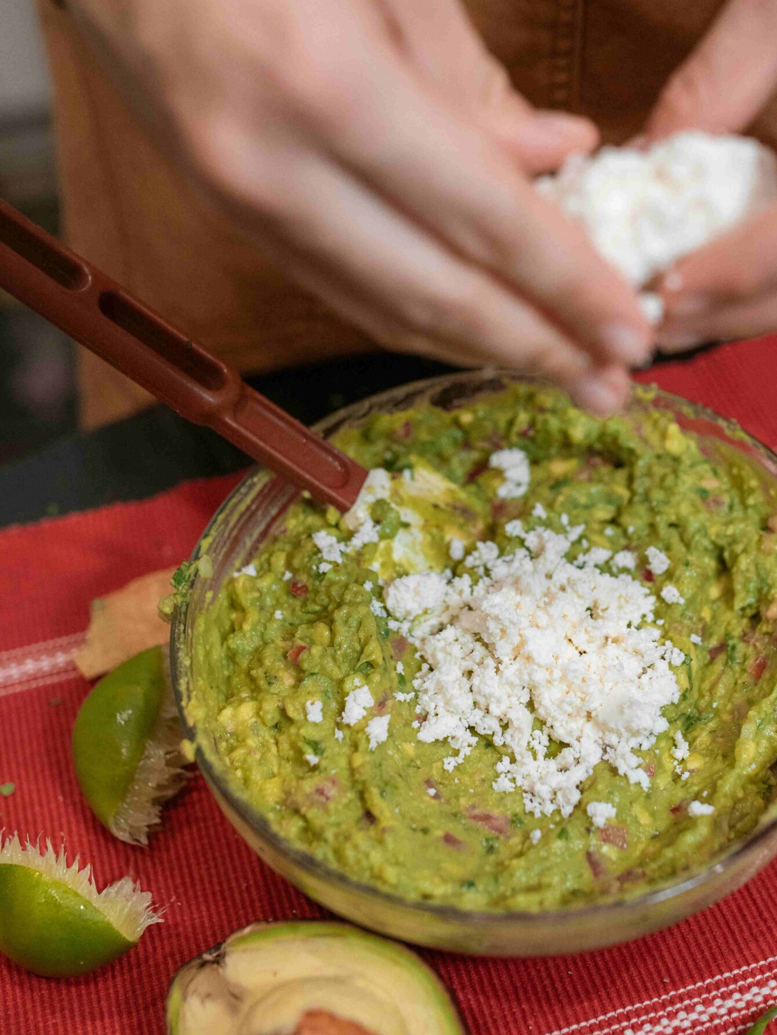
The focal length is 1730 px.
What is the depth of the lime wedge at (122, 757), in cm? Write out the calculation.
Endpoints: (113, 671), (146, 845)
Actual span ≈ 5.1 cm
Span in pixels = √((146 − 113)² + (845 − 671)²) = 177 px
Distance from the camera = focal length × actual span / span in pixels = 1730 × 5.1 / 177 = 49.8 cm
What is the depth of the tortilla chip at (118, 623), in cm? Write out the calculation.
Endpoints: (174, 569), (86, 677)
Actual span ≈ 4.4 cm
Span in pixels = √((174 − 86)² + (677 − 569)²) = 139 px
Distance from the camera = focal length × actual span / span in pixels = 1730 × 4.4 / 139 = 54.8 cm
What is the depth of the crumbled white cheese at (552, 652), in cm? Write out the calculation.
Endpoints: (417, 653), (683, 655)
Actual span ≈ 7.4 cm
Span in pixels = √((683 − 417)² + (655 − 653)²) = 266 px
Distance from the camera = focal length × actual span / span in pixels = 1730 × 7.4 / 266 = 48.1 cm
